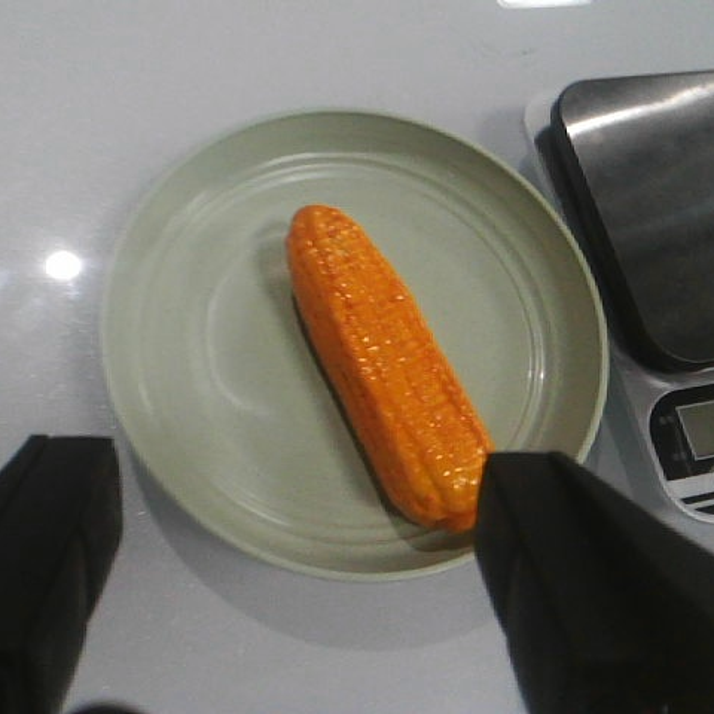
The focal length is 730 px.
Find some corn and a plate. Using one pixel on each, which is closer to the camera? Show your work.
Corn: pixel (383, 360), depth ≈ 25.9 cm
Plate: pixel (201, 342), depth ≈ 29.3 cm
Compare the depths: 25.9 < 29.3
Answer: corn
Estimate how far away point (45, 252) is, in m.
0.309
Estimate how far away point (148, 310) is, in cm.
28.9
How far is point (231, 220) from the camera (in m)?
0.314
